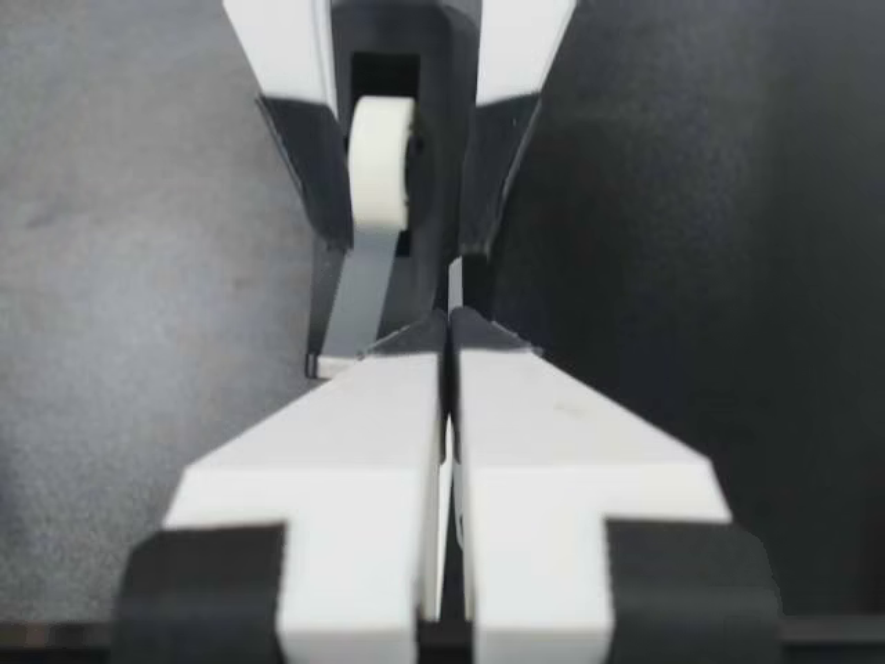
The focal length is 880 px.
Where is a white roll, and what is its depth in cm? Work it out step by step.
Location: (382, 118)
Edge pixels: (375, 228), (383, 97)
Apparent span = √((383 − 375)² + (228 − 97)²) = 131 px
Real span ≈ 5.0 cm
Depth = focal length × real span / apparent span = 880 × 5.0 / 131 = 33.6 cm
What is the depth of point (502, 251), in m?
0.389
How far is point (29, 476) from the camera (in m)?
0.400
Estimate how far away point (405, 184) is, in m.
0.344
